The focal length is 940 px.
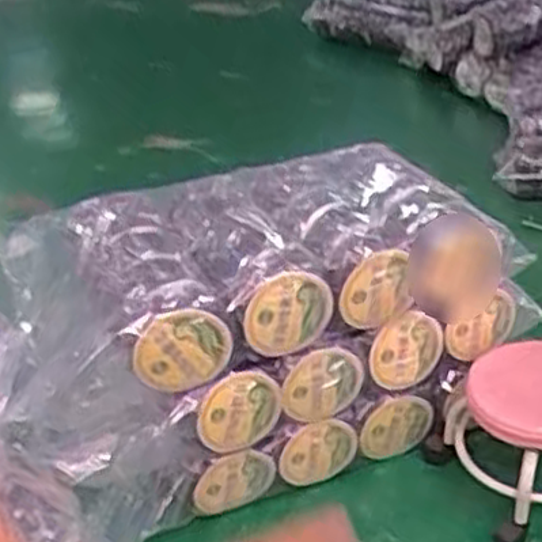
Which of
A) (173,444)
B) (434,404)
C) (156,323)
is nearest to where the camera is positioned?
(156,323)

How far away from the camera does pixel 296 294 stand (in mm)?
1469

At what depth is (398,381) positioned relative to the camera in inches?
65.60

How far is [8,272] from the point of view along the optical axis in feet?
5.043

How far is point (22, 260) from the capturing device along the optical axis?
5.194 ft

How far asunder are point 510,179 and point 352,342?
3.703 ft

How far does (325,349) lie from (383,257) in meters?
0.185

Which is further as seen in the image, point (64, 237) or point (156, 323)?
point (64, 237)

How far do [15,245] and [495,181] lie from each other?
4.834ft

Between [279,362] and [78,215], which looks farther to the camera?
[78,215]

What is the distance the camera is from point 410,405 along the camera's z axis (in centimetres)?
169.2

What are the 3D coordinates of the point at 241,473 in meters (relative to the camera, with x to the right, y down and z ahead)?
(-0.052, 0.352, 1.626)

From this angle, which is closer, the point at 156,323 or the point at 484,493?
the point at 156,323

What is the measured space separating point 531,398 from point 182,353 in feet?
1.904

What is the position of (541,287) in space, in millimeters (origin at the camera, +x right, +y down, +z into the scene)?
(629, 37, 2157)

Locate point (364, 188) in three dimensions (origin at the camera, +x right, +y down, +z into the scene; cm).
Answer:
(16.1, -14.2, 162.0)

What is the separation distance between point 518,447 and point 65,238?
86.9cm

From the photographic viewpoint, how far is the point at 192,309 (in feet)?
4.624

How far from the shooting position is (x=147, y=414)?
154.7 cm

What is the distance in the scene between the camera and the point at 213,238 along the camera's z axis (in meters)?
1.566

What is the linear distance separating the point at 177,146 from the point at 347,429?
1483 mm

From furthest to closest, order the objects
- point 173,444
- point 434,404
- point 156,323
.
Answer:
point 434,404, point 173,444, point 156,323

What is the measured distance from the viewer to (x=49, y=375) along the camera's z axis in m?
1.547
